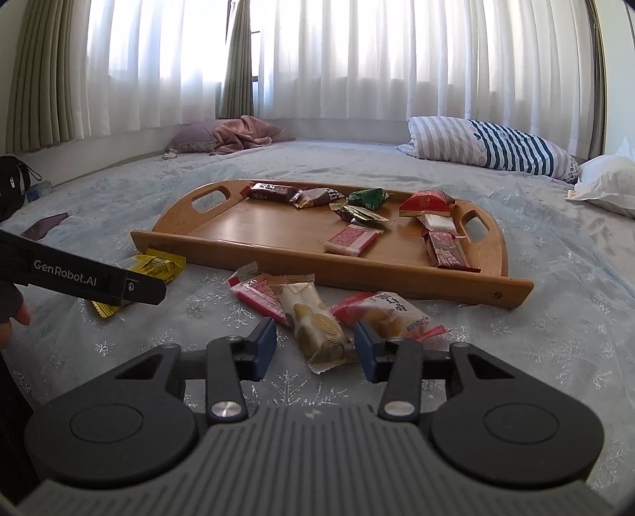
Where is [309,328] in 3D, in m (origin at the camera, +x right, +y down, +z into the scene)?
(-0.002, 0.036, 0.139)

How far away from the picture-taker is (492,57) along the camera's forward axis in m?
1.203

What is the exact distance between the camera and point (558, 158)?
0.985m

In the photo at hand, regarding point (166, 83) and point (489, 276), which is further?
point (166, 83)

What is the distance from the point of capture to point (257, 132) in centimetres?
145.1

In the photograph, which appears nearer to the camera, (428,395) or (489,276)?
(428,395)

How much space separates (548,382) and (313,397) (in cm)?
14.0

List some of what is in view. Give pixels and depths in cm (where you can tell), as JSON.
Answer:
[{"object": "red wafer pack", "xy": [258, 296], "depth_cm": 20.2}, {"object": "orange-white pack", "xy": [393, 314], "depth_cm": 16.4}, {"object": "white bag", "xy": [603, 179]}, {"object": "striped pillow", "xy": [496, 147], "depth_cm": 107.3}, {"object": "wooden tray", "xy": [318, 274], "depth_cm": 22.8}, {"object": "beige wrapped snack", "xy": [318, 326], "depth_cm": 14.0}]

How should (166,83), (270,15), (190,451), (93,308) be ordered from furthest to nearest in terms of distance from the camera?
(270,15) > (166,83) > (93,308) > (190,451)

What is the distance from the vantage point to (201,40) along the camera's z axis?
4.133 ft

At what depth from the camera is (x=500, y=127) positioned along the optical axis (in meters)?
1.208

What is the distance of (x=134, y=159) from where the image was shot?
1.134 m

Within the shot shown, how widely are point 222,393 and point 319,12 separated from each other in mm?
2005

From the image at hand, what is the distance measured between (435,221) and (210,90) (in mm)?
1644

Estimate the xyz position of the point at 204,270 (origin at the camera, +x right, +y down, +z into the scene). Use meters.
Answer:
(-0.097, 0.015, 0.250)

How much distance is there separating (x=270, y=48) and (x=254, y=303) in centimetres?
191.9

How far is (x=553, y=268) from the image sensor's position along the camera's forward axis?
0.248 metres

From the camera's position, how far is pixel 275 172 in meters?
0.694
